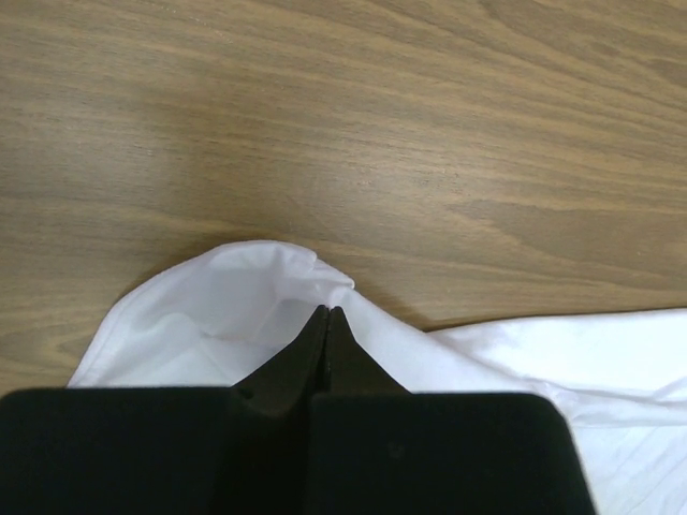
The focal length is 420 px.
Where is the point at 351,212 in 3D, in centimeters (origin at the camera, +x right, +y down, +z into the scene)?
(0.2, -2.3, 19.4)

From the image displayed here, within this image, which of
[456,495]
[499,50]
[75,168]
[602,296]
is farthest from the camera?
[602,296]

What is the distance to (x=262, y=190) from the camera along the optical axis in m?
0.179

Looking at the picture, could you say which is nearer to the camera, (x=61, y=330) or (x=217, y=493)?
(x=217, y=493)

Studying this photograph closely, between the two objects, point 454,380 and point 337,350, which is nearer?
point 337,350

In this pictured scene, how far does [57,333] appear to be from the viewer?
0.554 feet

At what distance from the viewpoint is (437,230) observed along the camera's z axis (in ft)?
0.692

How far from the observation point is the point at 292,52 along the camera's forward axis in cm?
16.8

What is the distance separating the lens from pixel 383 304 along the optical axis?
0.698ft

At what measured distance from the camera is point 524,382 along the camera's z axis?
24.7 cm

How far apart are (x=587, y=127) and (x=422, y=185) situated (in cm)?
10.2

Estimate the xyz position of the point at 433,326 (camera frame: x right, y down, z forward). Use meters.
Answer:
(0.047, 0.034, 0.226)

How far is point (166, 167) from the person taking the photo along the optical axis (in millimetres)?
165

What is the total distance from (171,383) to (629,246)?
0.887 ft

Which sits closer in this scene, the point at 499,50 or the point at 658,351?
the point at 499,50

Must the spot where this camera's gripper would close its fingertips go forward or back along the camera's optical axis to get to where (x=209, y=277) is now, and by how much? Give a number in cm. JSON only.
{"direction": "forward", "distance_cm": 3.0}

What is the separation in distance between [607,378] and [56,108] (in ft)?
1.079

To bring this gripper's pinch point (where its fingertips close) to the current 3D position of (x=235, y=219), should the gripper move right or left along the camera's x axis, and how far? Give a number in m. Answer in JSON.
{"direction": "left", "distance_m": 0.041}

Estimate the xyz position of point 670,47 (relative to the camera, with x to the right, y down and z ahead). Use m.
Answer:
(0.176, -0.117, 0.226)

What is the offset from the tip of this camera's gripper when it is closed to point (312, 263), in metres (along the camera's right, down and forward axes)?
(-0.009, -0.018, 0.042)

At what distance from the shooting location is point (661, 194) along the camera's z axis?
0.831 ft

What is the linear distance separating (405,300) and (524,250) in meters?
0.075

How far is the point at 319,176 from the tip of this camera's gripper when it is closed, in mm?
67

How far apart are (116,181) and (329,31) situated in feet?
0.340

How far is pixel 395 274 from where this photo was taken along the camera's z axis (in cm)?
21.0

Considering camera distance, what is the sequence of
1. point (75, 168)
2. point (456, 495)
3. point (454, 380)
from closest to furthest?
point (456, 495) < point (75, 168) < point (454, 380)

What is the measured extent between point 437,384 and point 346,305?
0.227ft
